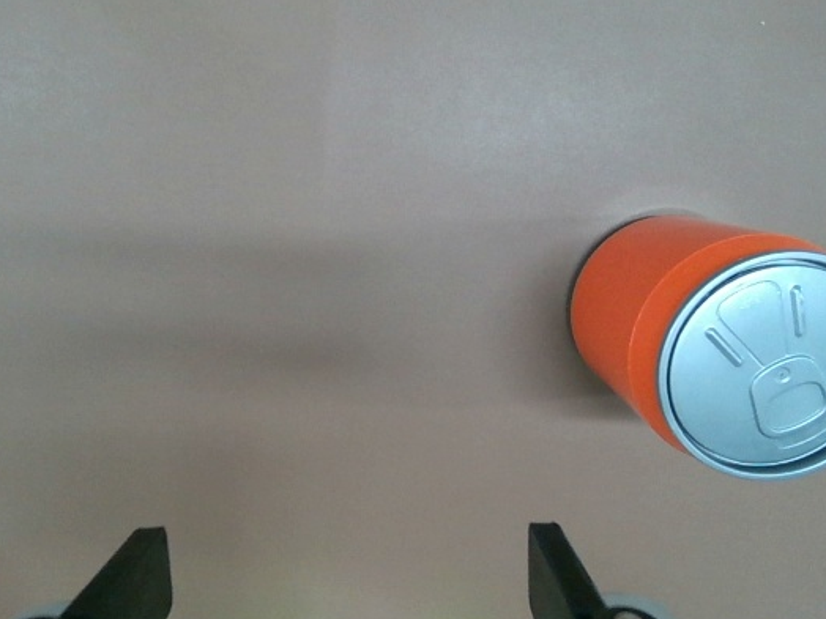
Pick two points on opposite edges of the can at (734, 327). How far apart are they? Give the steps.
True size ≈ 17.0 cm
Endpoints: (708, 463), (753, 230)
Apparent size = √((753 − 708)² + (463 − 230)²) = 237 px
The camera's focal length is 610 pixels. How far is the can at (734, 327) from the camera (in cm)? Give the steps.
Depth = focal length × true size ÷ apparent size = 610 × 17.0 ÷ 237 = 43.8 cm
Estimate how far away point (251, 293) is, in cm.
62.4
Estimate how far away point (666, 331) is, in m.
0.42
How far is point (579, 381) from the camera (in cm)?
63.6
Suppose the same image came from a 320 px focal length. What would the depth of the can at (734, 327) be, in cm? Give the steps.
Depth = focal length × true size ÷ apparent size = 320 × 17.0 ÷ 237 = 23.0 cm
